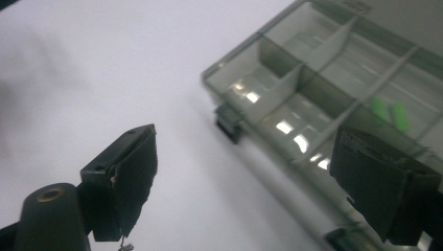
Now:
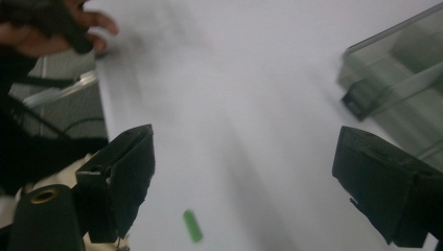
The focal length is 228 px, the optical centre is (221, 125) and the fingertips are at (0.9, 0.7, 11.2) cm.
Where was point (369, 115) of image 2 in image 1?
[242, 137]
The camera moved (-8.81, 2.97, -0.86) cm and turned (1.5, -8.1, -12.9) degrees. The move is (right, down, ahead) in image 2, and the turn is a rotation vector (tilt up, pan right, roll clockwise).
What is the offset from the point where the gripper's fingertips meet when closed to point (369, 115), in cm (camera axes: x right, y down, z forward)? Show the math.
Same point in image 1: (242, 137)
Lens distortion: small
Without the rotation = (242, 137) rotated by (-1.5, 8.1, 12.9) degrees = (271, 151)
Disparity in x = 271 − 369 = -98 px
Pixels from centre = 271 − 221 = 50 px
Depth = (focal length × move right − pixels from centre × move ahead) / disparity = (228 × (-8.81) − 50 × (-0.86)) / (-98) = (-2008.68 − (-43)) / (-98) = -1965.68 / (-98) = 20.1 cm
Right of the camera ≈ 13.2 cm
Down from the camera ≈ -0.8 cm
From the fingertips = (right, down, depth) − fingertips = (13.2, -0.8, 20.1) − (0.9, 0.7, 11.2) = (12.3, -1.5, 8.9) cm
Would the fingertips close on that exact spot? no
